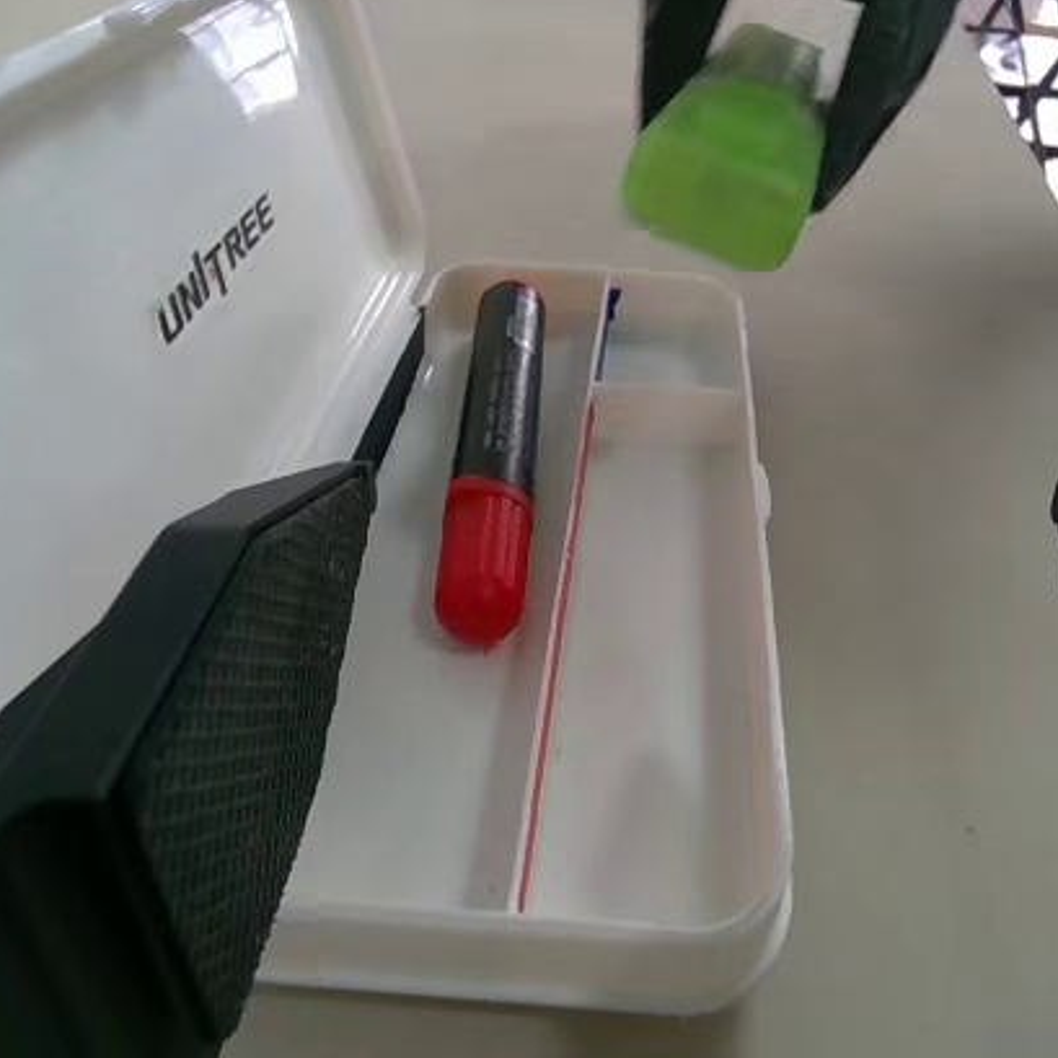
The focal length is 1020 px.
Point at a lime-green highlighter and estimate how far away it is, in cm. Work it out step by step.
Position in the image: (720, 172)
Edges: (663, 110), (816, 173)
Span in pixels = √((816 − 663)² + (173 − 110)²) = 165 px
Actual span ≈ 3.1 cm
Distance from the camera = focal length × actual span ÷ span in pixels = 1020 × 3.1 ÷ 165 = 19.2 cm
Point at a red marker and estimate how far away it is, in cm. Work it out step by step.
Position in the image: (490, 490)
Edges: (456, 459), (533, 469)
Span in pixels = √((533 − 456)² + (469 − 459)²) = 78 px
Actual span ≈ 1.6 cm
Distance from the camera = focal length × actual span ÷ span in pixels = 1020 × 1.6 ÷ 78 = 20.9 cm
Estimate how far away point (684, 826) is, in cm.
16.2
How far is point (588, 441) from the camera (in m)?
0.240
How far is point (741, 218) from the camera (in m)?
0.188
